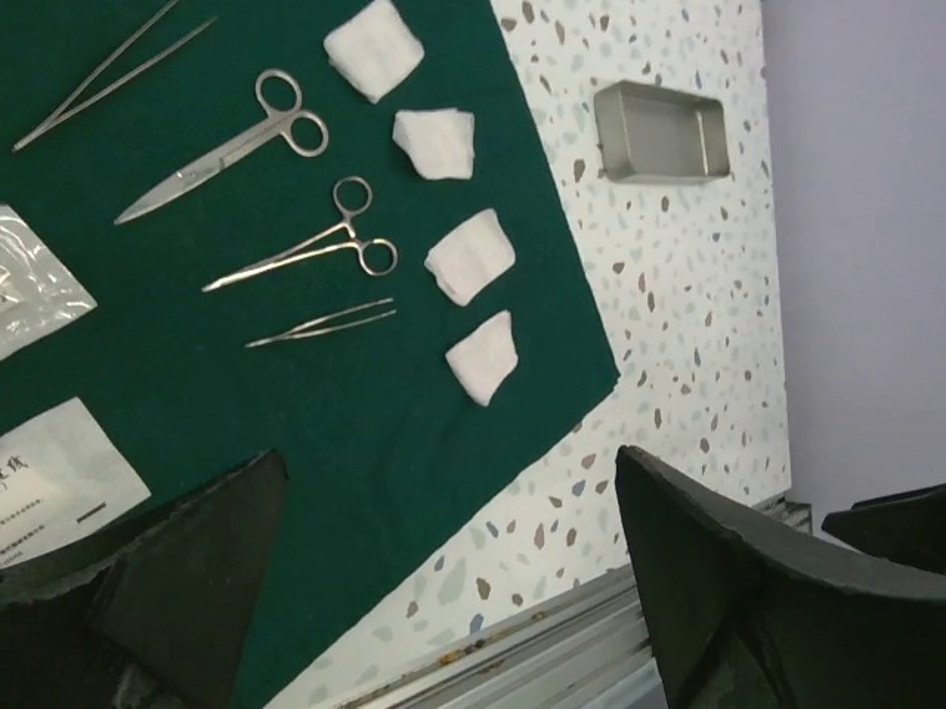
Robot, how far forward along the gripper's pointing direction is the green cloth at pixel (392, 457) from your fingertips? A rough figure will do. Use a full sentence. In the gripper's forward direction, the gap from the tips to the green cloth measures 0.13 m.
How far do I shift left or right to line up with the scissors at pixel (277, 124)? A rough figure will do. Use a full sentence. Seen from the wrist camera, the scissors at pixel (277, 124) are offset from the fingertips by 0.11 m to the left.
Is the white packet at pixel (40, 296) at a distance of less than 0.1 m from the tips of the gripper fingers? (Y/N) N.
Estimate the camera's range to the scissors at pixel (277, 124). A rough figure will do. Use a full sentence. The depth of the scissors at pixel (277, 124) is 0.34 m.
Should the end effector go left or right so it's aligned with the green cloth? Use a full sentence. To line up with the green cloth, the gripper must shift left.
